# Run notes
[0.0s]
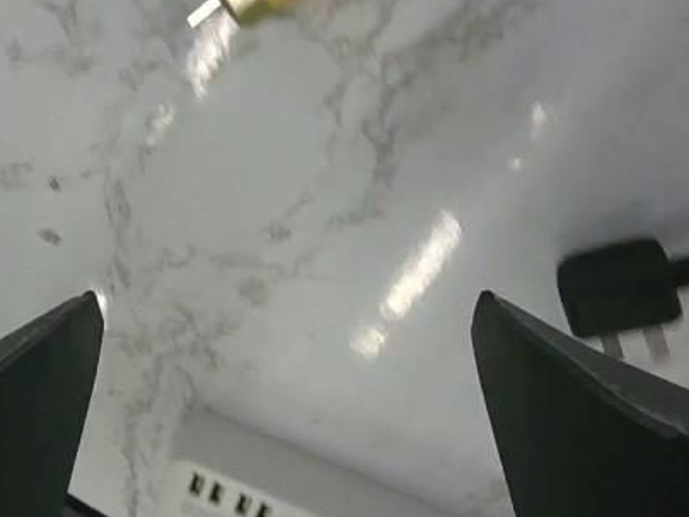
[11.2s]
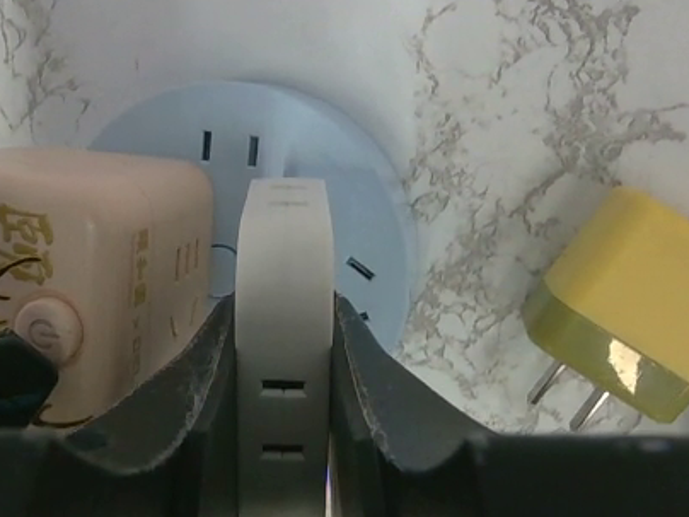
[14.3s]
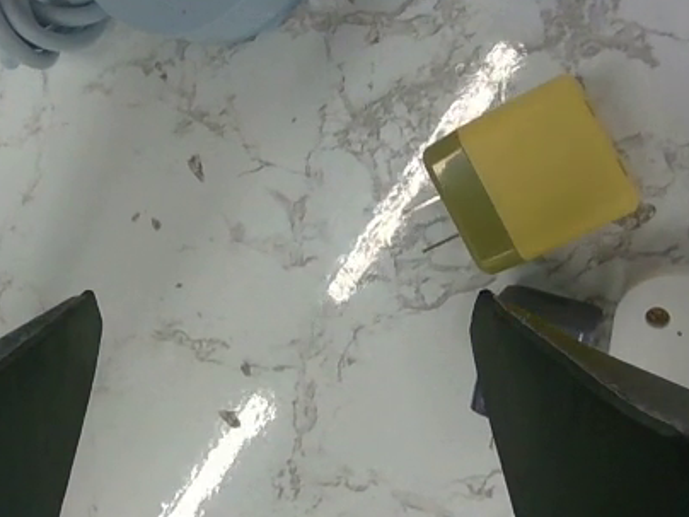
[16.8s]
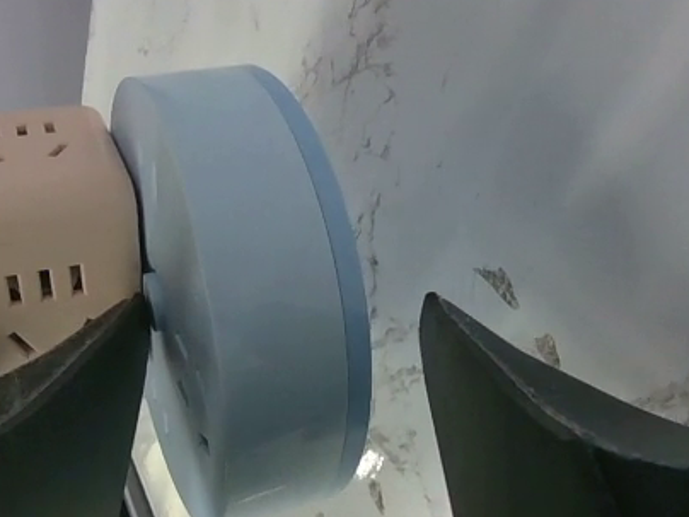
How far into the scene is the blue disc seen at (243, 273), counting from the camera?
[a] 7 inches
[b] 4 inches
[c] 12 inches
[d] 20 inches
b

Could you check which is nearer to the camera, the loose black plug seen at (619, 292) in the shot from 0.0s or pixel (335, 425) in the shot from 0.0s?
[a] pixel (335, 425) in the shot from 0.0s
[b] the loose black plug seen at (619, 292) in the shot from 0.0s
b

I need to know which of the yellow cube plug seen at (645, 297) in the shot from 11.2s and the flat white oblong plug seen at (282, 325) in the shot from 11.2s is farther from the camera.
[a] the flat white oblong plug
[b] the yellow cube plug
b

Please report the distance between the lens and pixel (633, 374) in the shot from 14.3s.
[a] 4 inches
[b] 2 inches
a

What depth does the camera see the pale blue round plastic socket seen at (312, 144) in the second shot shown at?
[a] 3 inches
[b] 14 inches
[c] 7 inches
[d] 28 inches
c

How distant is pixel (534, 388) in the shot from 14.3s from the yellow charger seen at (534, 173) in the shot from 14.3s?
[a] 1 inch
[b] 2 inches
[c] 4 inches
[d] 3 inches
d

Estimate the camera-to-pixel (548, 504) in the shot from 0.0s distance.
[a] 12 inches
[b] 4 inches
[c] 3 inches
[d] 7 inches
b

